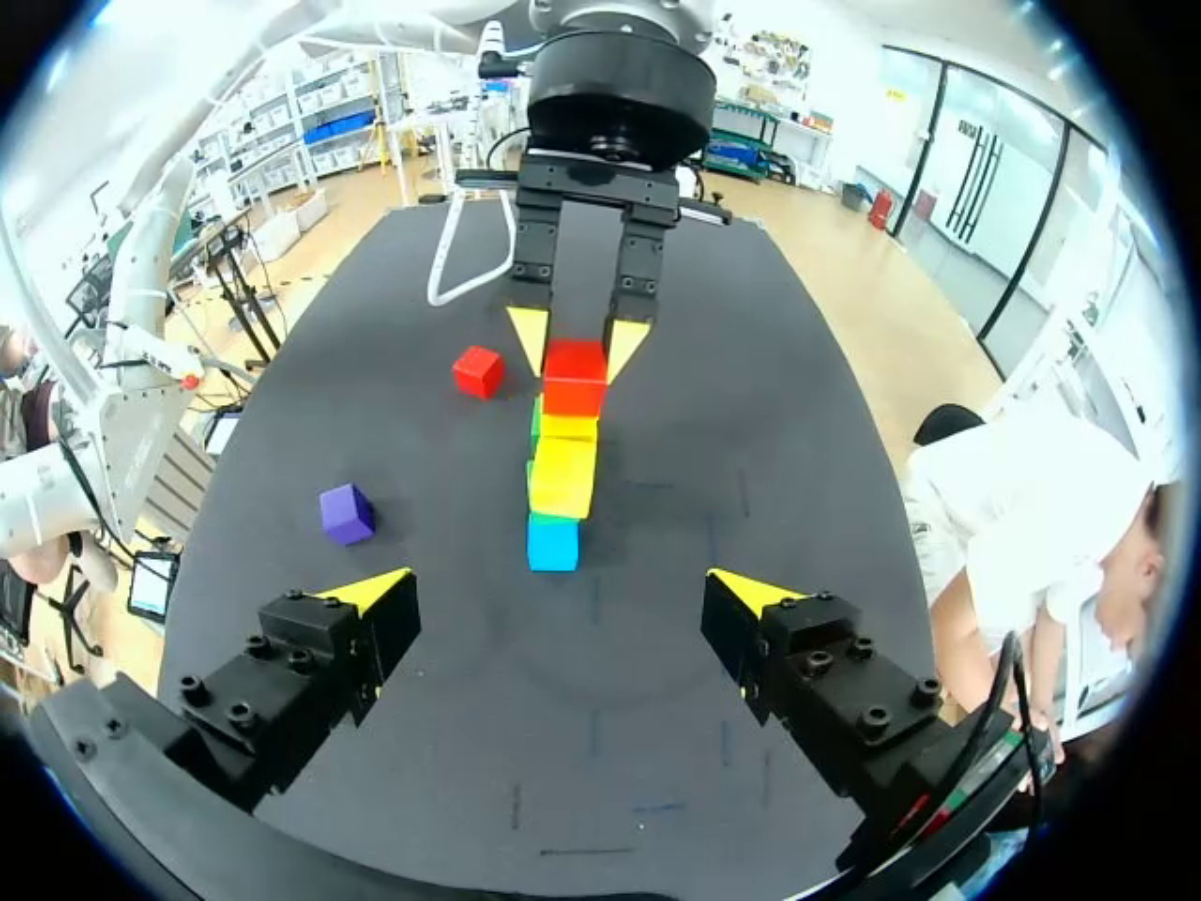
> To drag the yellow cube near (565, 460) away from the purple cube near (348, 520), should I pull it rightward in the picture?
yes
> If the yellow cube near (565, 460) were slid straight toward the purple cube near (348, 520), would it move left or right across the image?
left
